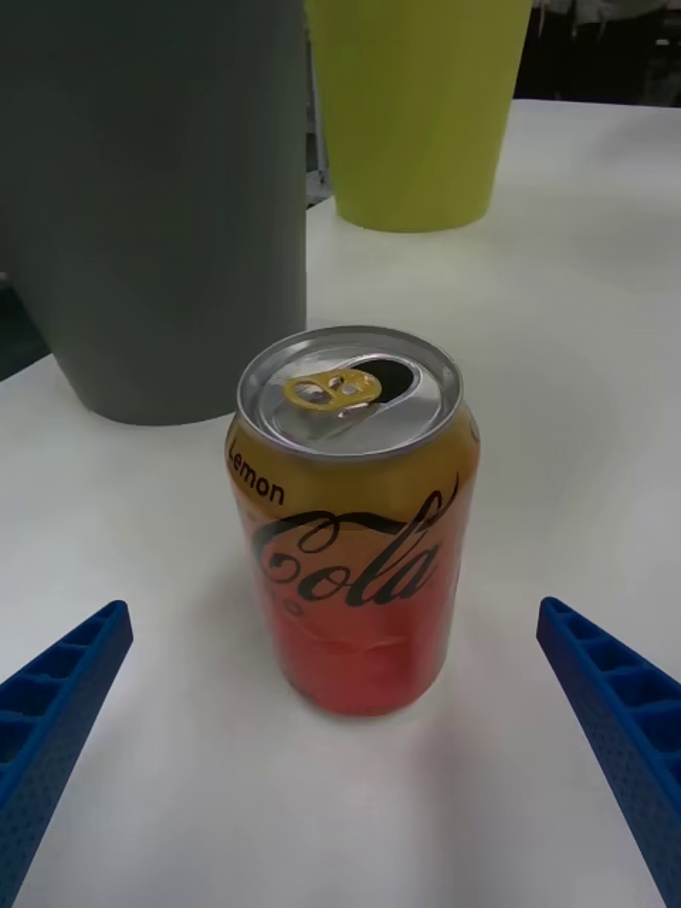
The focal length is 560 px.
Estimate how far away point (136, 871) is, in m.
0.17
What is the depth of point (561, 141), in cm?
72.6
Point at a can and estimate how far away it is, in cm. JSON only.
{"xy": [353, 487], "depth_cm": 12.0}
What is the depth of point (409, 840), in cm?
17.3
